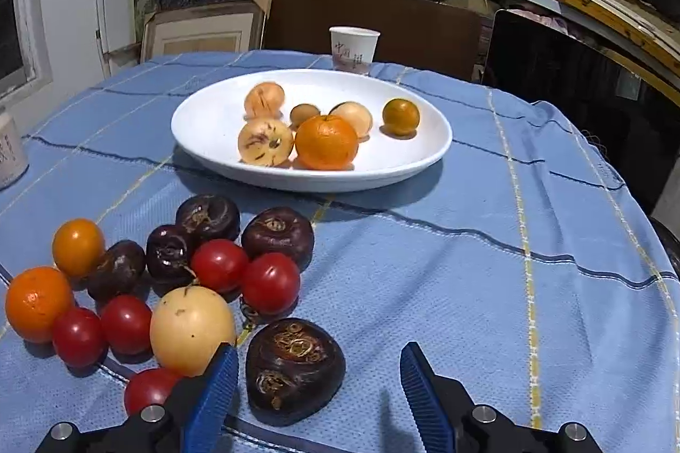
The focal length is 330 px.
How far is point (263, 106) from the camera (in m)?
0.297
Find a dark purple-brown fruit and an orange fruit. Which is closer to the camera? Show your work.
Dark purple-brown fruit: pixel (296, 365), depth ≈ 12.9 cm
Orange fruit: pixel (325, 141), depth ≈ 22.1 cm
Comparison: 12.9 < 22.1
Closer: dark purple-brown fruit
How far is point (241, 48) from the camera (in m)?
1.109
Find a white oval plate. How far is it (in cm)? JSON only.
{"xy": [209, 122], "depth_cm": 28.8}
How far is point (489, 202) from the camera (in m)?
0.250
